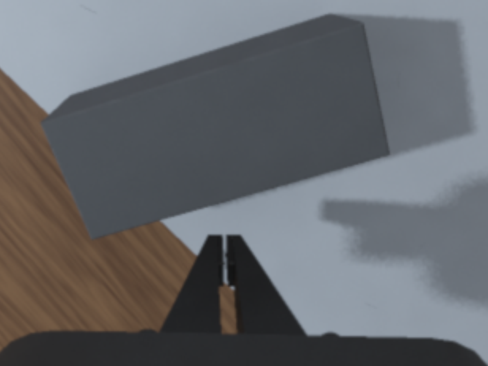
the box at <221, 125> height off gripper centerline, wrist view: Up: 4 cm
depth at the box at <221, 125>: 14 cm
